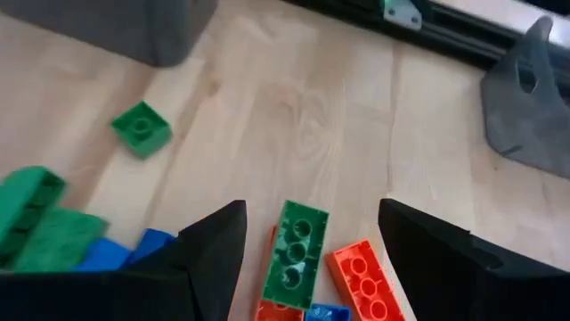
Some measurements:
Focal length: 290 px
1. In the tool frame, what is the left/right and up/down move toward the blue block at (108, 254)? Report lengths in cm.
The alignment correction needed for the blue block at (108, 254) in the tool frame is 11.7 centimetres to the left and 5.6 centimetres down.
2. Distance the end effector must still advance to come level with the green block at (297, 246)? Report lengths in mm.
It's 63 millimetres.
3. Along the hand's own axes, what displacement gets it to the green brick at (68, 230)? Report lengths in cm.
The TCP reaches the green brick at (68, 230) after a tool-frame translation of 15.0 centimetres to the left, 4.9 centimetres down and 5.8 centimetres forward.
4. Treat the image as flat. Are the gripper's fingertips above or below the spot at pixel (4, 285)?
The gripper's fingertips appear above the spot at pixel (4, 285) in the image.
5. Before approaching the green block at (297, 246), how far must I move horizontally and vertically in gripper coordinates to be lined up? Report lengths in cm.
Shift 0.3 centimetres to the left and 6.4 centimetres down.
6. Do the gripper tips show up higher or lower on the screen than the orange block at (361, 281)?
The gripper tips are higher in the picture.
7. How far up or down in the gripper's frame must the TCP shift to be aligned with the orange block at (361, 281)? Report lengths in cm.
It's 9.8 centimetres down.
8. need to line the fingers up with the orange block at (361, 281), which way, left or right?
Should be right.
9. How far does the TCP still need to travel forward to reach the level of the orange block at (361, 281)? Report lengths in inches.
About 2.7 inches.
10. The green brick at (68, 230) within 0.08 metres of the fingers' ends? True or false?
False.
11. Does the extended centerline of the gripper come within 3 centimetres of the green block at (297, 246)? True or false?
False.
